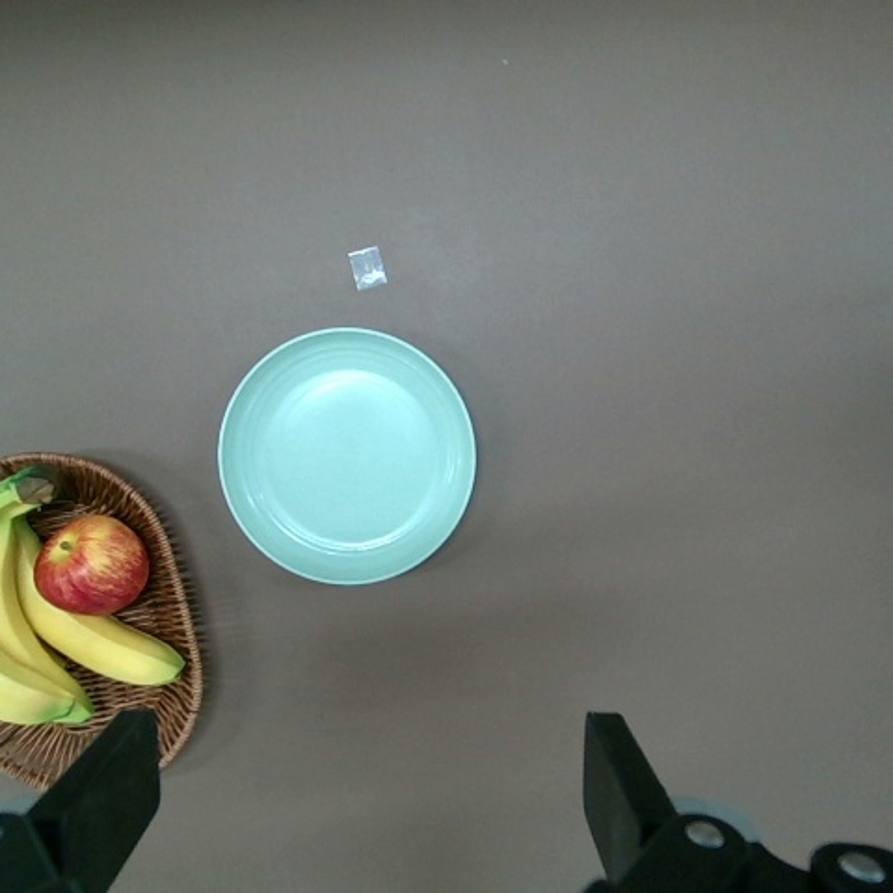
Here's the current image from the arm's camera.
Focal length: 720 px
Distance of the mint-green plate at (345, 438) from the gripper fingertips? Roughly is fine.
41 cm, roughly.

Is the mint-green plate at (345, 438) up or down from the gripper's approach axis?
Go up.

